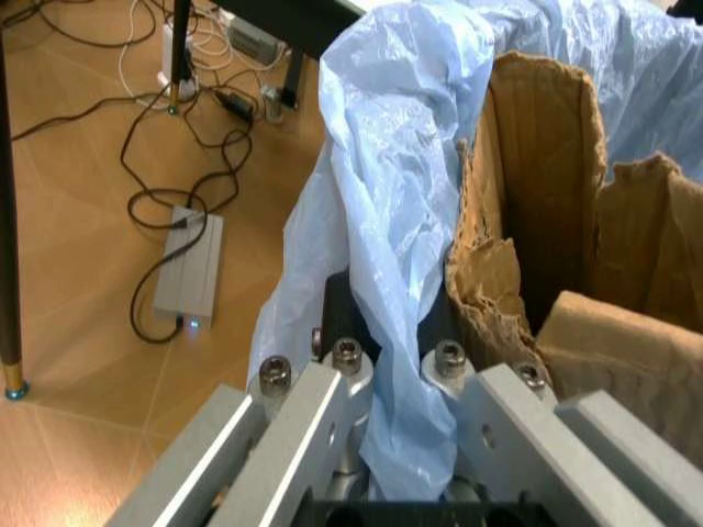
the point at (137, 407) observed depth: 76cm
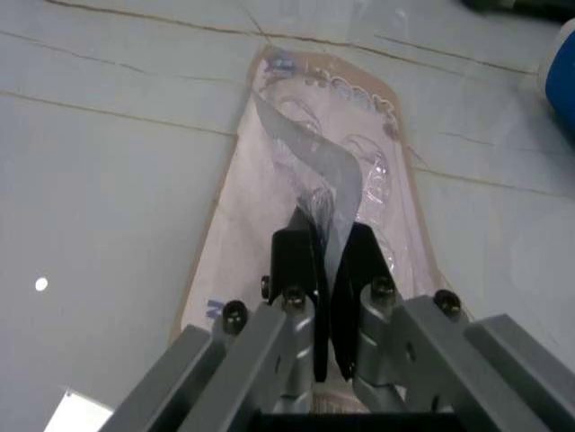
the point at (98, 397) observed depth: 9cm
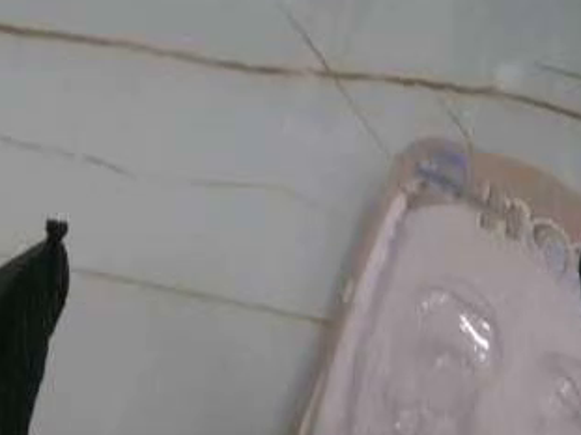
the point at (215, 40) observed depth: 27cm
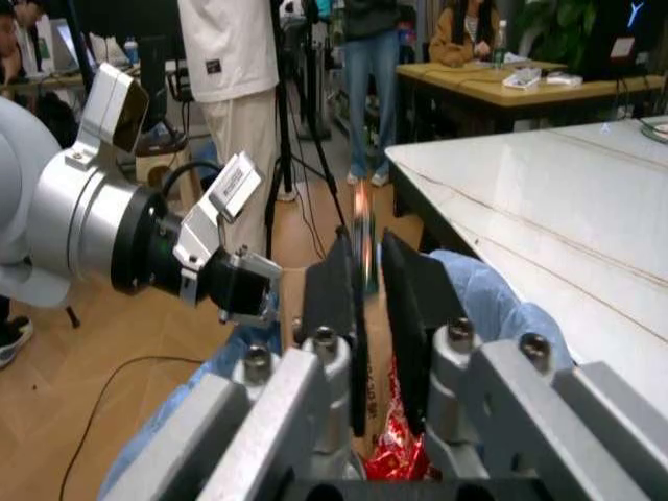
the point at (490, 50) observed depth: 204cm
